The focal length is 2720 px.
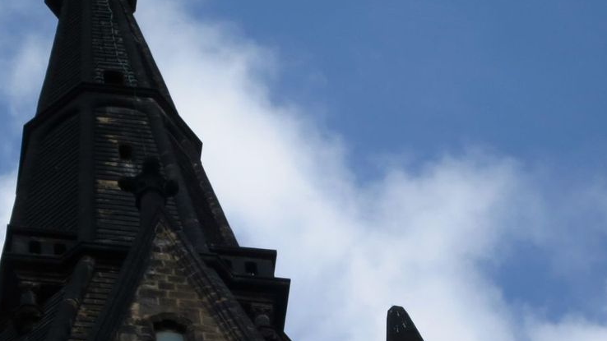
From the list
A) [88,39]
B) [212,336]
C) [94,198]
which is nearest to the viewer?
[212,336]

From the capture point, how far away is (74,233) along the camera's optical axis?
3840 centimetres

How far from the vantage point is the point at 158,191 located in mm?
37146

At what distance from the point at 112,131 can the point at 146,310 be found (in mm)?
9336

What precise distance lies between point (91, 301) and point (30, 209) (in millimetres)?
6184

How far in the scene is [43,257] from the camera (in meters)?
37.5

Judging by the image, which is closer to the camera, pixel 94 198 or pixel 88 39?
pixel 94 198

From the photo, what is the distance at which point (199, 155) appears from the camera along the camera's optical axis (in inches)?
1771

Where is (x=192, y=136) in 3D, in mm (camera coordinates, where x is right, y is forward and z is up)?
(-1851, 45215, 561)

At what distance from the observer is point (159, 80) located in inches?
1830

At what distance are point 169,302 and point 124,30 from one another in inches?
593

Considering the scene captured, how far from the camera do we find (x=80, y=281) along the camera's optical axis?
118 feet

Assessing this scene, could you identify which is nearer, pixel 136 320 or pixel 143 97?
pixel 136 320

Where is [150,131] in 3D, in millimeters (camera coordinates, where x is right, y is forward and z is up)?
(-2412, 43006, 625)

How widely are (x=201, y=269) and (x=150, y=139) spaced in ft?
25.5

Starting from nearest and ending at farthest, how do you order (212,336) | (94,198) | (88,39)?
(212,336), (94,198), (88,39)

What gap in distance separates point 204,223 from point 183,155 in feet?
9.32

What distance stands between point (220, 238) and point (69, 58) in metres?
7.25

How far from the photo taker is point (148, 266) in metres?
35.1

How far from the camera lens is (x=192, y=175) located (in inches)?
1675

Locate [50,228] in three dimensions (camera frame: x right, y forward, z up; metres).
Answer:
(-3.65, 39.17, -0.83)

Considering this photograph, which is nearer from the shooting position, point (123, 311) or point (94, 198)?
point (123, 311)

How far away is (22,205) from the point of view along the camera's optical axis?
136 ft
